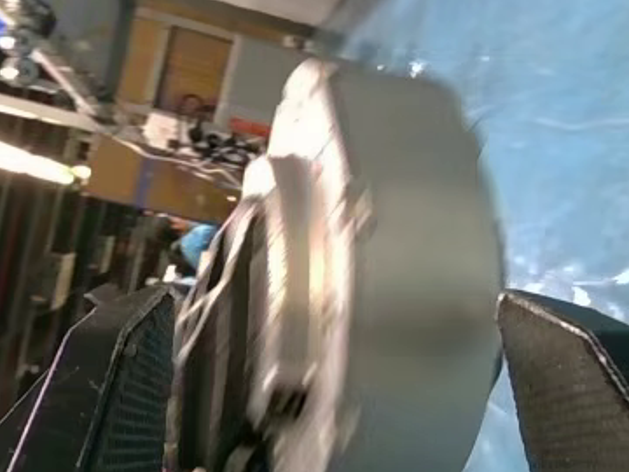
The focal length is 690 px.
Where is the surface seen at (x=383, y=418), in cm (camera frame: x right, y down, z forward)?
(1.0, 2.7, 10.2)

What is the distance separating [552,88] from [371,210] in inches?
11.99

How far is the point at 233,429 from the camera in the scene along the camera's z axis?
4.58 inches

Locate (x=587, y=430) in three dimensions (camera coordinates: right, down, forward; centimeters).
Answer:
(3.0, 2.2, 7.8)

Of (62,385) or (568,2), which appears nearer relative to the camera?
(62,385)

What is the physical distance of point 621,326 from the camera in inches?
3.30

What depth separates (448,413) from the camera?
0.341ft

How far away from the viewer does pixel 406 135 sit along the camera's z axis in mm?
108

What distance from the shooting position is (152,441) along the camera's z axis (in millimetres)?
81

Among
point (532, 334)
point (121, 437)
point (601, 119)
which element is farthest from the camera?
point (601, 119)

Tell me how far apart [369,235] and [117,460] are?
1.81 inches

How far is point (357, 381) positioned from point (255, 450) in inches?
1.20

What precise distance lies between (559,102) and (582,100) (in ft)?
0.077

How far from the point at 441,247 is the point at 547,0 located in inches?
13.78

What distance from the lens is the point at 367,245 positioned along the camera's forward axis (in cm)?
9.7

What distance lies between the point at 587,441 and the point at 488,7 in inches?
18.32

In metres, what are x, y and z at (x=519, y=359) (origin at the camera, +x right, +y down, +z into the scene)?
(0.027, 0.017, 0.095)

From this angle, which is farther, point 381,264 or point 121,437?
point 381,264

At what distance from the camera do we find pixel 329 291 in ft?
0.331

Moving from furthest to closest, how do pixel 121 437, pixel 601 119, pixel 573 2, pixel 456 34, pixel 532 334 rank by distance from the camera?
pixel 456 34 → pixel 573 2 → pixel 601 119 → pixel 532 334 → pixel 121 437

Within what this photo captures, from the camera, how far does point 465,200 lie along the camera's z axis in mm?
104

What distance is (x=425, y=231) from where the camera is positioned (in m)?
0.100
